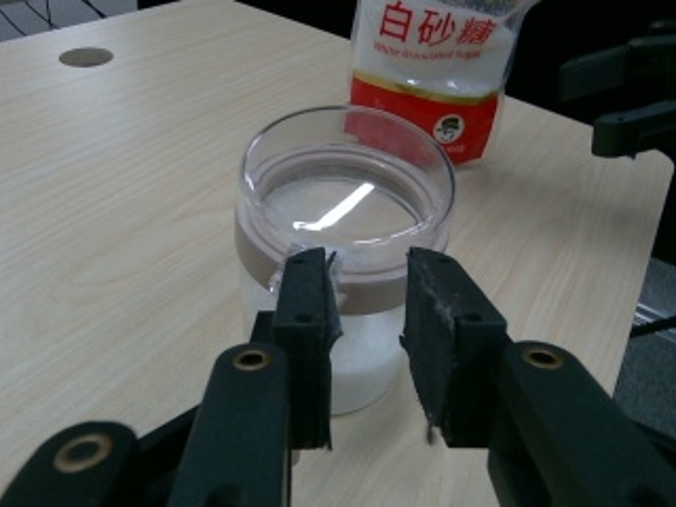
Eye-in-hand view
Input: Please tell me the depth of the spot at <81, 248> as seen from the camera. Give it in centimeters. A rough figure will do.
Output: 26
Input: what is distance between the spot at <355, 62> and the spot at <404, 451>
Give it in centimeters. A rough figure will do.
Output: 25
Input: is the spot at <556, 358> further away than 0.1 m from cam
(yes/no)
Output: no
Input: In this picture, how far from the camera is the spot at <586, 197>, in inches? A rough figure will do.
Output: 14
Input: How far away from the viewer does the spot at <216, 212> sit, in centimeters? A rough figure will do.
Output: 30
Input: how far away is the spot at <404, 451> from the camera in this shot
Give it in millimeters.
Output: 201
